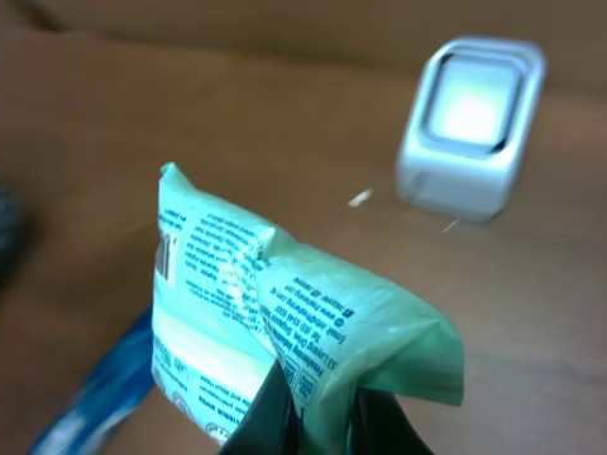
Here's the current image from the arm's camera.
**So which is further, the surface at (9, 415) or the surface at (67, 180)?**
surface at (67, 180)

**How far is the surface at (600, 53) from where the picture was taken (meters)? Just the number.**
0.35

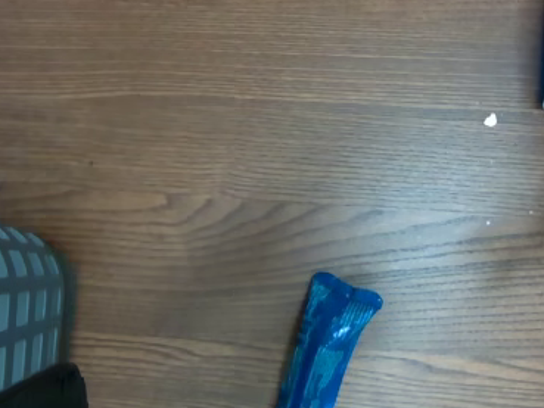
**So which is further, the surface at (9, 52) or the surface at (496, 97)?**
surface at (9, 52)

**How far is the surface at (320, 391) from where the picture was taken (meters)? Just the number.**
0.37

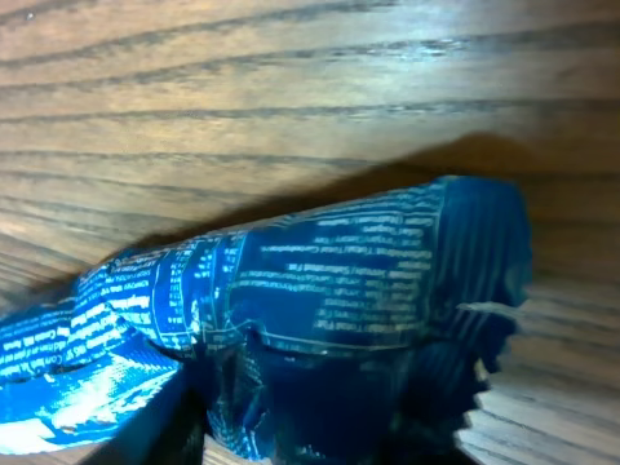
**So which is further, the surface at (397, 129) or the surface at (84, 412)?**
surface at (84, 412)

**How far is the surface at (397, 151) from where the picture was taken (meters)? Just the number.**
0.07

